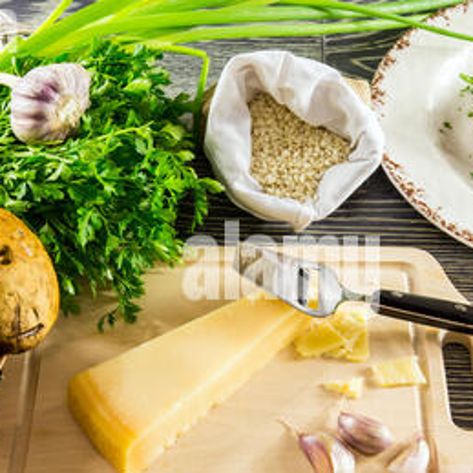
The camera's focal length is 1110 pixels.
> Is the parmesan cheese wedge near column 178, row 378 or the white cloth bag near column 309, row 106 the nearer one?
the parmesan cheese wedge
> If I'm looking through this camera, how far away is the spot at column 22, row 249?
roughly 62.0 cm
> At what distance from the camera does the spot at column 448, row 123 appear?
roughly 86.4 cm
> Seen from the camera, which is farther off, the wooden cutting board near column 249, row 428 or the spot at column 455, row 88?
the spot at column 455, row 88
> Along the viewing direction, how far away is the spot at column 355, row 154?
roughly 80.0 cm
